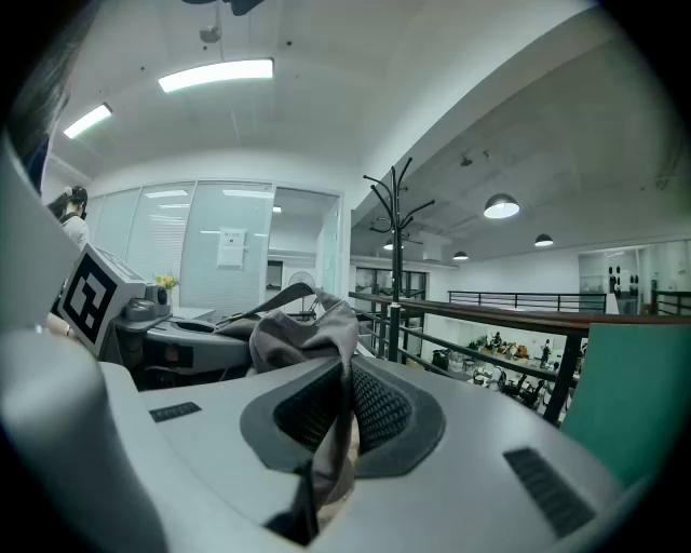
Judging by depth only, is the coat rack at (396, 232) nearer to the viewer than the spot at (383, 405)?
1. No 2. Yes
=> 1. No
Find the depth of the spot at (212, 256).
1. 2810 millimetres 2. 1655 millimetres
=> 2. 1655 millimetres
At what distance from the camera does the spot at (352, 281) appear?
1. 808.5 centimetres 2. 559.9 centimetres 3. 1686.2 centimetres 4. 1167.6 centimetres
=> 2. 559.9 centimetres
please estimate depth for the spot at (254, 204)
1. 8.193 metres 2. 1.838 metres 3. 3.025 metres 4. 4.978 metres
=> 2. 1.838 metres
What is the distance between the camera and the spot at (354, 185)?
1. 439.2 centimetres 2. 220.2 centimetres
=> 2. 220.2 centimetres
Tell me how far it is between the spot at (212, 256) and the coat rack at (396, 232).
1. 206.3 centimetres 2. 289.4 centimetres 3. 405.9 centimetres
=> 1. 206.3 centimetres
